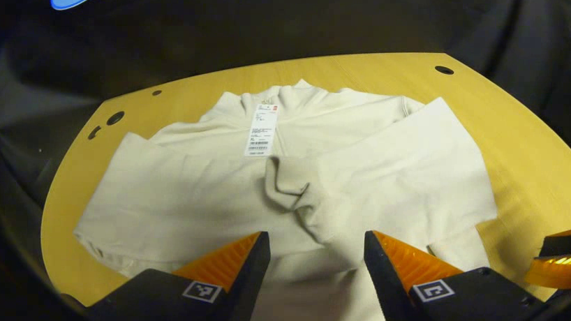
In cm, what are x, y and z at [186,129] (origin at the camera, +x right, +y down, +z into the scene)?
(-15.3, -4.9, 31.6)

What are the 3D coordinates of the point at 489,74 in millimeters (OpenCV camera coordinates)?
(691, -316, 467)

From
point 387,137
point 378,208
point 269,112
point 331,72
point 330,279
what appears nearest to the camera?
point 330,279

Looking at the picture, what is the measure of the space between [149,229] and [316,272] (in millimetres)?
174

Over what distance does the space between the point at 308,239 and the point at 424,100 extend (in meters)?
0.343

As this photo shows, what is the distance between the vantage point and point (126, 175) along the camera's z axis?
0.794ft

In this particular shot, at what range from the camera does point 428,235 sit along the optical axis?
0.530 feet

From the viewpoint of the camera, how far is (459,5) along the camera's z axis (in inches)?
12.39

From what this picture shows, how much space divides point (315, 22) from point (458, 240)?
19.91 inches

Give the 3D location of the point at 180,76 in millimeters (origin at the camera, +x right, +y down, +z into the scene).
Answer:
(-276, -230, 489)

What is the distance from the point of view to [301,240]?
18.5cm

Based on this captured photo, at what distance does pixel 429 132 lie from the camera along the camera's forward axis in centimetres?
26.0

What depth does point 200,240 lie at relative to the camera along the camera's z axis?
7.74 inches

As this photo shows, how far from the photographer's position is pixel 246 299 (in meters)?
0.087

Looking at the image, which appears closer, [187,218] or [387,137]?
[187,218]

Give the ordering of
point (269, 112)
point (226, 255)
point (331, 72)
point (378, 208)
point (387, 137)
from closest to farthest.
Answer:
point (226, 255) → point (378, 208) → point (387, 137) → point (269, 112) → point (331, 72)

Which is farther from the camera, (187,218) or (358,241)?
(187,218)

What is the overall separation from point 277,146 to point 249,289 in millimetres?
214

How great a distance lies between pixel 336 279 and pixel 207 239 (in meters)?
0.124

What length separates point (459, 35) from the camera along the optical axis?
413 millimetres

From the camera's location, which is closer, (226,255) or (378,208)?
(226,255)

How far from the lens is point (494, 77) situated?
17.79 inches

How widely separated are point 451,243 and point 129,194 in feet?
1.157
